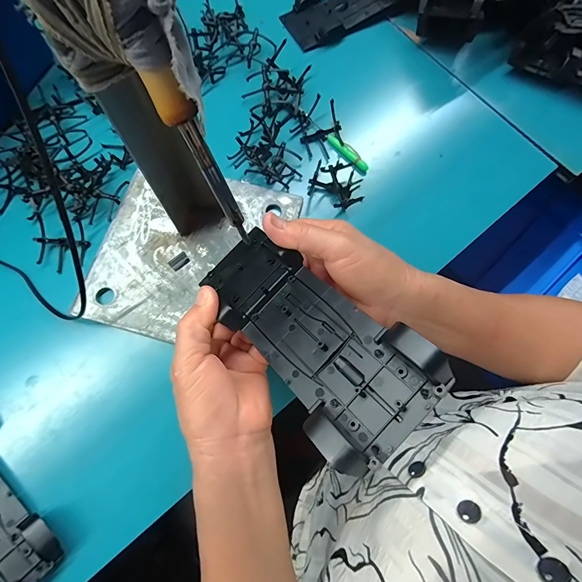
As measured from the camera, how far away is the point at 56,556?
0.275 metres

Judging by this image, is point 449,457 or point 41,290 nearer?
point 449,457

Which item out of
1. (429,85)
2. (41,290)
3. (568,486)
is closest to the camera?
(568,486)

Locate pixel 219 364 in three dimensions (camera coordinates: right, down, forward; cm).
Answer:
(-5.1, 5.3, 23.8)

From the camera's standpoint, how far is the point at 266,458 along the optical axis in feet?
0.791

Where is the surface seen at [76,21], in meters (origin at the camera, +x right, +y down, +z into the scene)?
(-0.101, -0.127, 0.157)

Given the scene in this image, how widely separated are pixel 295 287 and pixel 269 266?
2.9 cm

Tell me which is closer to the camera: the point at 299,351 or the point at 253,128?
the point at 299,351

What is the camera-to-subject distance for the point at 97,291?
0.350 metres

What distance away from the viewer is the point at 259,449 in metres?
0.234

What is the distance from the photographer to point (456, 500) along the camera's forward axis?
20.6 centimetres

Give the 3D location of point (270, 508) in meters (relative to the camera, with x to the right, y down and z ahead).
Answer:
(-0.014, 0.154, 0.237)

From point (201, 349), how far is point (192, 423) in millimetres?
48

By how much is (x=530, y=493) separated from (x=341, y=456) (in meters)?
0.115

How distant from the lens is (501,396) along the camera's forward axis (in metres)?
0.269

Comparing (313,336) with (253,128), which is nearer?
(313,336)

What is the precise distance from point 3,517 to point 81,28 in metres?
0.370

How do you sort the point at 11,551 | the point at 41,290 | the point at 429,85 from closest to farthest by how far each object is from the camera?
the point at 11,551
the point at 41,290
the point at 429,85

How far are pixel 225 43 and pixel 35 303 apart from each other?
398mm

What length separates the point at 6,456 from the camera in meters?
0.309

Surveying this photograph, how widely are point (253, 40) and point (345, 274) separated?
36.8 cm

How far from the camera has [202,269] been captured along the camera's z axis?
358mm

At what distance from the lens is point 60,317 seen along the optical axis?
34.2cm
